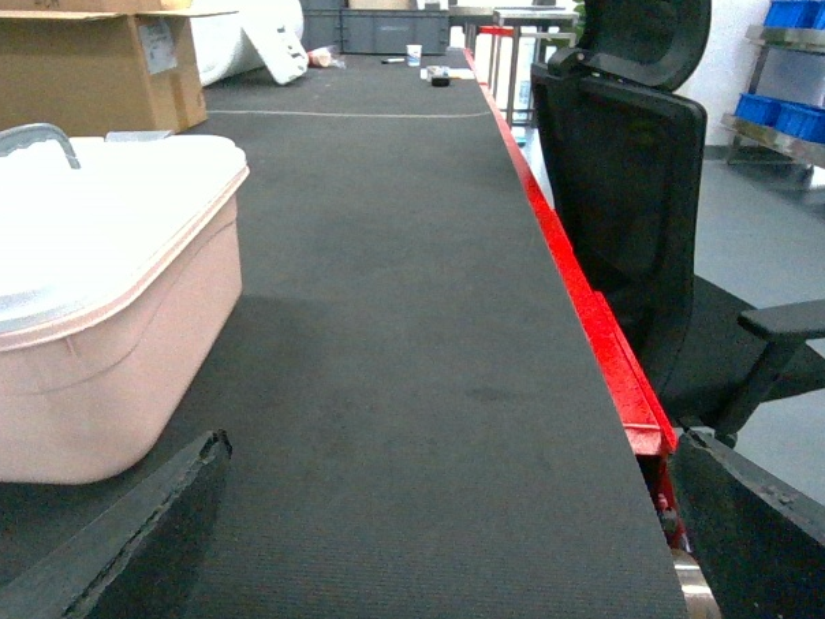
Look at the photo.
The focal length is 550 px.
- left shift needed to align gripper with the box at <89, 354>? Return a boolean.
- True
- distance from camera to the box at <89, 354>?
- 29.8 centimeters.
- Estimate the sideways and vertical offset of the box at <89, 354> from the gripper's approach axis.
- 17.9 centimeters to the left, 9.4 centimeters down.
